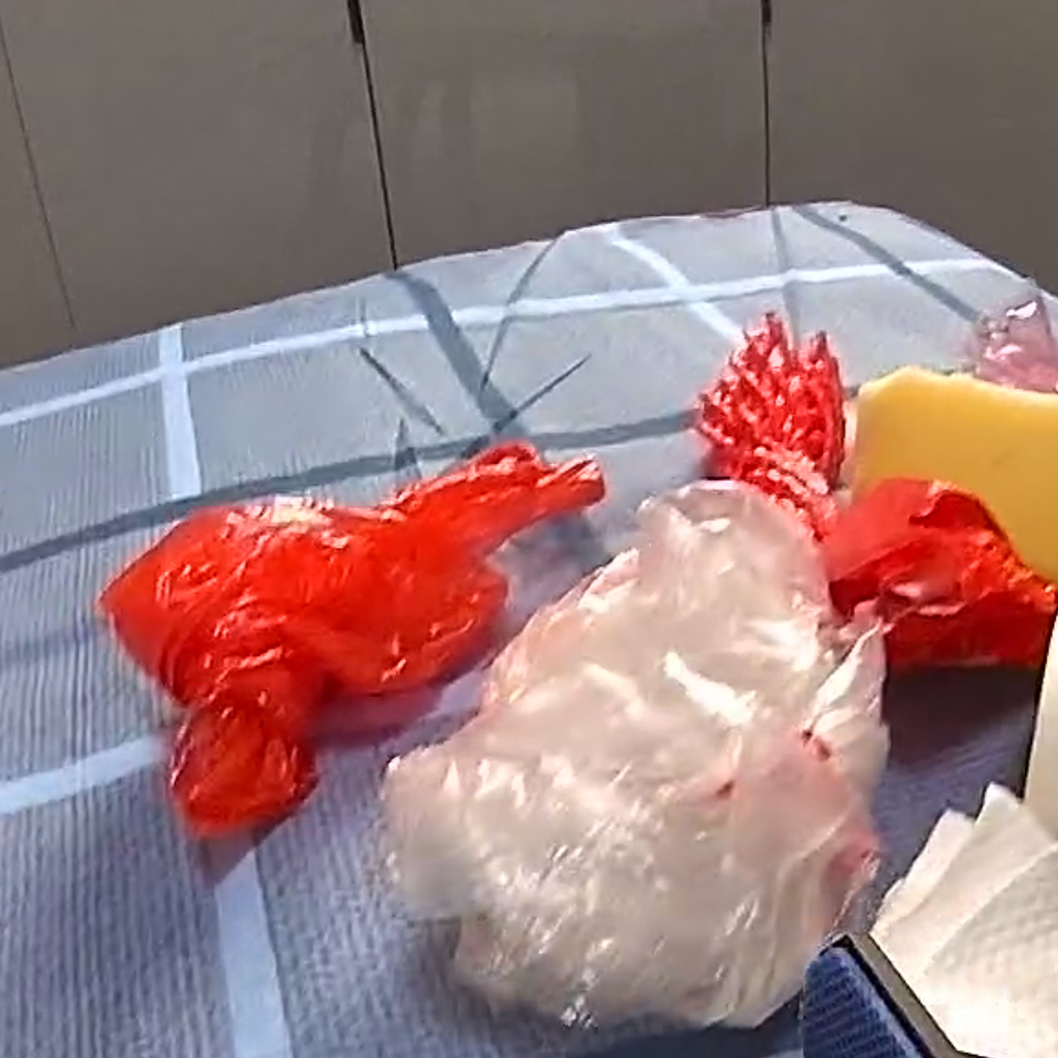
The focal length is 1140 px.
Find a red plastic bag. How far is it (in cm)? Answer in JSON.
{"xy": [255, 613], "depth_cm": 23.0}
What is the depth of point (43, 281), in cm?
134.1
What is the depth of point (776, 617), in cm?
17.9
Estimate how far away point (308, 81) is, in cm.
112.9
